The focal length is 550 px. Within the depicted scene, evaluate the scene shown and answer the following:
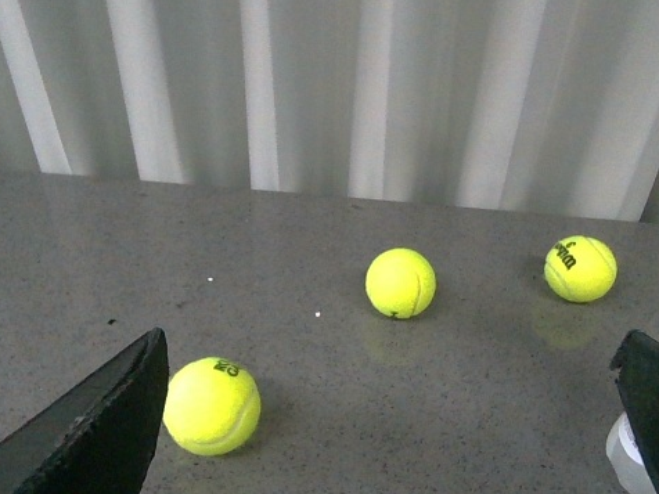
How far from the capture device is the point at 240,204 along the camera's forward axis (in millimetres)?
715

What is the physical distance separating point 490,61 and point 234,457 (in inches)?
19.80

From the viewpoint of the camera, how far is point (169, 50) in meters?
0.656

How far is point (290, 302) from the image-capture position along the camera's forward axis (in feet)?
1.797

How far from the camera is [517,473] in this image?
0.396 metres

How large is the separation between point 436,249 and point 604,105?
268mm

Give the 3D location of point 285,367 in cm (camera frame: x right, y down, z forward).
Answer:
(-3.7, 10.3, 47.4)

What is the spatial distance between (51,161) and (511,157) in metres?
0.613

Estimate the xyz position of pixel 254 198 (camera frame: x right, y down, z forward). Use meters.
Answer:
(-0.099, -0.064, 0.732)

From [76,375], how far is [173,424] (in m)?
0.133

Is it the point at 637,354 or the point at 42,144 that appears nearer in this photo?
the point at 637,354

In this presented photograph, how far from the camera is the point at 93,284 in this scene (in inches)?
21.98

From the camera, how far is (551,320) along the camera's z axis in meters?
0.543

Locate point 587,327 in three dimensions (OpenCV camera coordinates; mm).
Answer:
(253, 79, 536)

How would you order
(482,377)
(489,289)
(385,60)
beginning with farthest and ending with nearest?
1. (385,60)
2. (489,289)
3. (482,377)

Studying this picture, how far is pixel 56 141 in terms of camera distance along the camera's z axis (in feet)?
2.409

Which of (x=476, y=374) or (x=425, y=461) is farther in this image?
(x=476, y=374)

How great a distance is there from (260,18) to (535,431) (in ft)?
1.638

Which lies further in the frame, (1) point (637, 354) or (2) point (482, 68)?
(2) point (482, 68)

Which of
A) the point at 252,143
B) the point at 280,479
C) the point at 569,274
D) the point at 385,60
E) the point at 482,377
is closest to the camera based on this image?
the point at 280,479

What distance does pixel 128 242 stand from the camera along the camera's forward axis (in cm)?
62.5

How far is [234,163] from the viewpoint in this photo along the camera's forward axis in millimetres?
752
